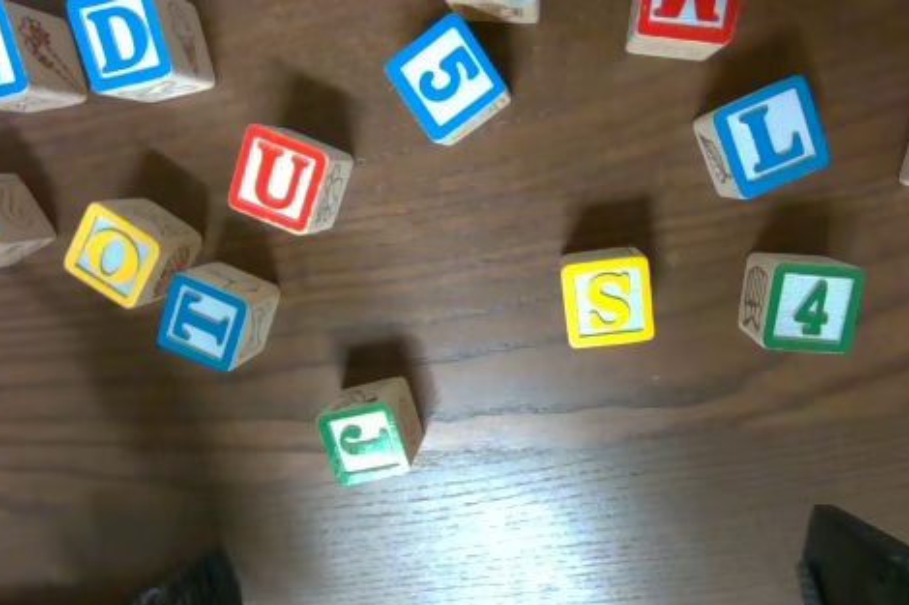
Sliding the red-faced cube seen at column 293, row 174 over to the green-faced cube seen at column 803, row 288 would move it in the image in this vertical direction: down.
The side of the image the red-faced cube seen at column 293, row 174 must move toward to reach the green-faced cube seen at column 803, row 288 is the right.
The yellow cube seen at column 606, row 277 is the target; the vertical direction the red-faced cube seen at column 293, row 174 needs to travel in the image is down.
